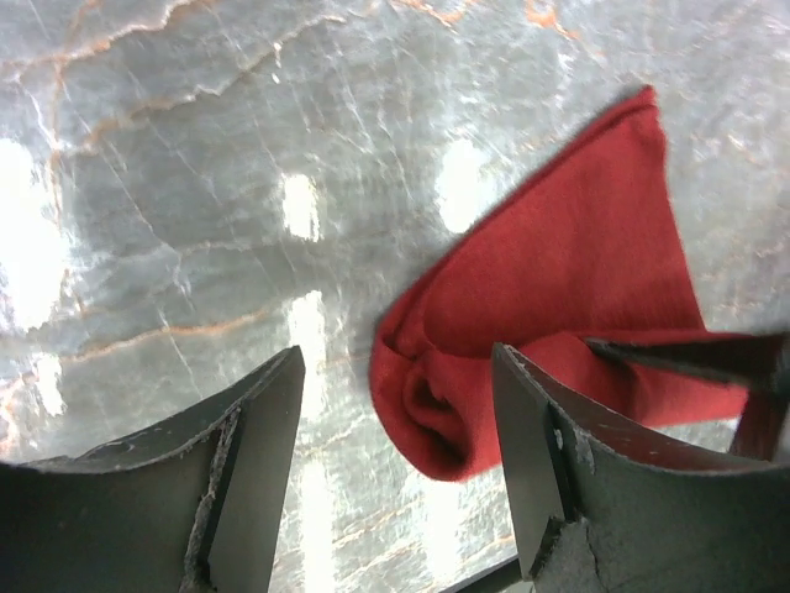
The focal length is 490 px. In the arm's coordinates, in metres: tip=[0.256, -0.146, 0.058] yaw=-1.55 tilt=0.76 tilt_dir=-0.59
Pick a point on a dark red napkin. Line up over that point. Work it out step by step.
Dark red napkin: pixel (577, 260)
Where the gripper would land: (335, 314)
Offset right in the picture ≈ 0.132 m
Offset up in the picture ≈ 0.008 m
Picture right, in the arm's axes = (cos(yaw), sin(yaw)) = (cos(-1.55), sin(-1.55)) = (0.021, -1.000)
Picture up, in the arm's axes = (-sin(yaw), cos(yaw)) = (1.000, 0.021)
Move = offset right × picture right + offset up × picture up = 0.132 × (0.021, -1.000) + 0.008 × (1.000, 0.021) = (0.011, -0.132) m
Target = tip + move = (0.256, -0.146) + (0.011, -0.132) = (0.267, -0.278) m
Distance to move = √(0.011² + (-0.132)²) = 0.132 m
Lined up before moving (within 0.02 m)? 0.132 ≥ 0.02, so no
